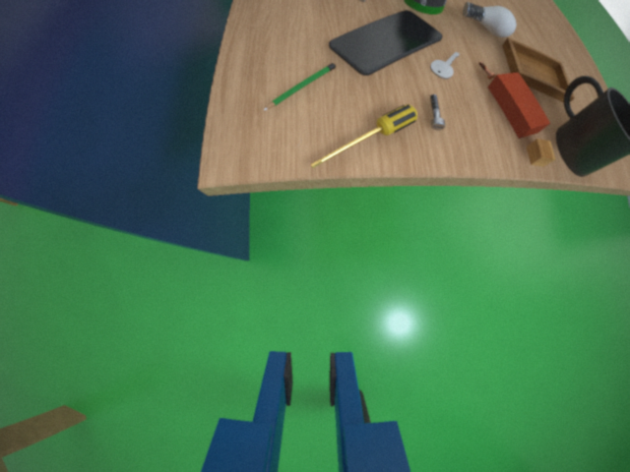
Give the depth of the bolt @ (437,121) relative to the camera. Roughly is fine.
24cm.

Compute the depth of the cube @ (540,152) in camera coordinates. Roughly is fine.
22cm.

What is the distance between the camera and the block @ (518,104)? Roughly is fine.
23cm.

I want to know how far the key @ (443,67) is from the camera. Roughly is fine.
26cm.

